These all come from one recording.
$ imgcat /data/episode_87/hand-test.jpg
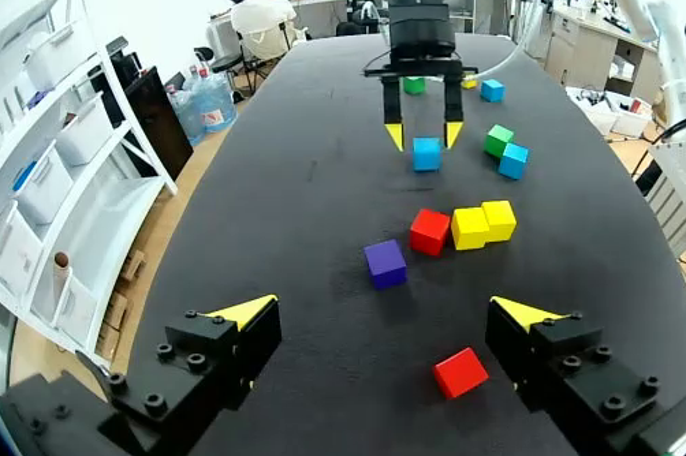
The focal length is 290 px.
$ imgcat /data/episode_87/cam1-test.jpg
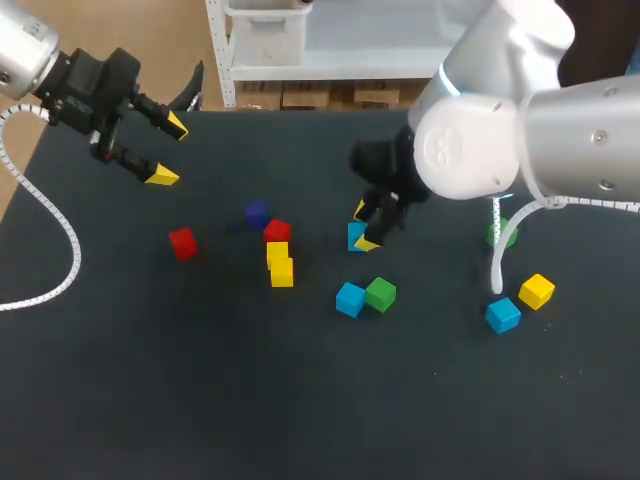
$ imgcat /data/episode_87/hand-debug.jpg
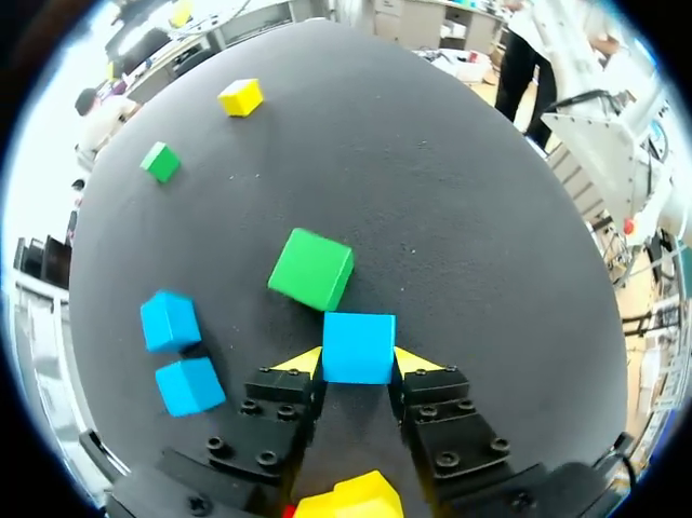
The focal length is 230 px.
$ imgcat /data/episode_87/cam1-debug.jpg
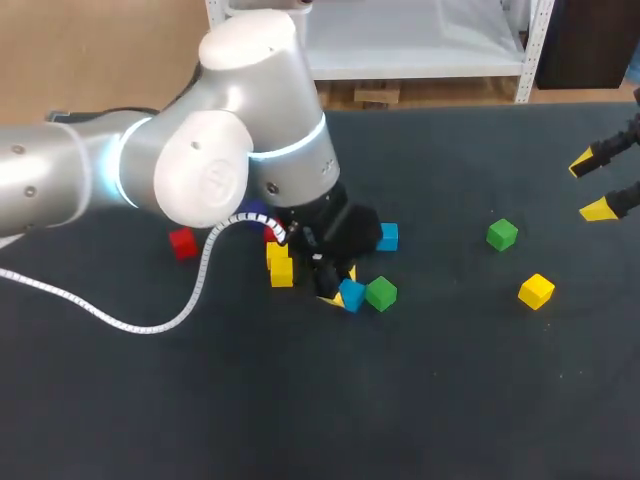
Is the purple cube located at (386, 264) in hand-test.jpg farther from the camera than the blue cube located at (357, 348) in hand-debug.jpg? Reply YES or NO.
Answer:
YES
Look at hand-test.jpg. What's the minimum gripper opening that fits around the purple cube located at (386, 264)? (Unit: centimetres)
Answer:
3.2cm
